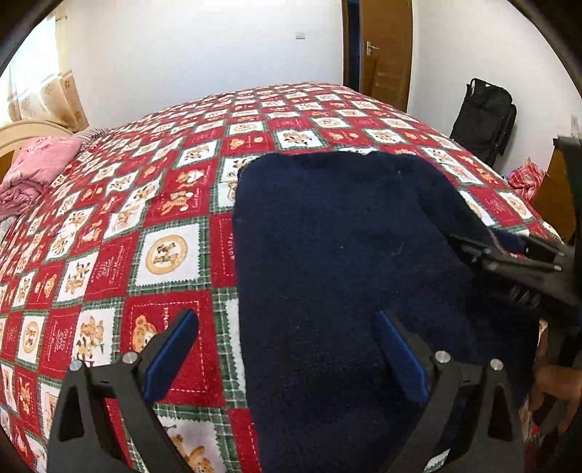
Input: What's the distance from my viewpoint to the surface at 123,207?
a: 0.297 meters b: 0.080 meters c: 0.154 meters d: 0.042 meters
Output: a
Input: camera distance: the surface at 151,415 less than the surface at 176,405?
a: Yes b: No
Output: a
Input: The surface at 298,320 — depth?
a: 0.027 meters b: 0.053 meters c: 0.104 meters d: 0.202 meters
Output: c
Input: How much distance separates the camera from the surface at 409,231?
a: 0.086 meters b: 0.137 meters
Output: b
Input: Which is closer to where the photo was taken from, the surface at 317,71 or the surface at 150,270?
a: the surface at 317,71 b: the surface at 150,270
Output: b
